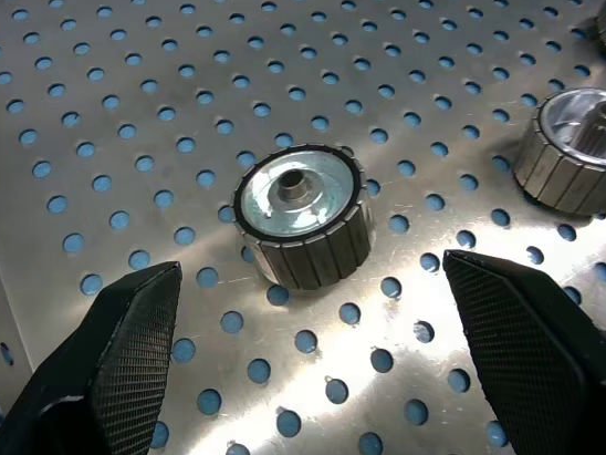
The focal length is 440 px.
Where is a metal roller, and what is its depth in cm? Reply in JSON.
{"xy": [301, 210], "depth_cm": 11.5}
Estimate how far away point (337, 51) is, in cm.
18.0
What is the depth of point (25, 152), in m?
0.154
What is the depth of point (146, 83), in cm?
17.1
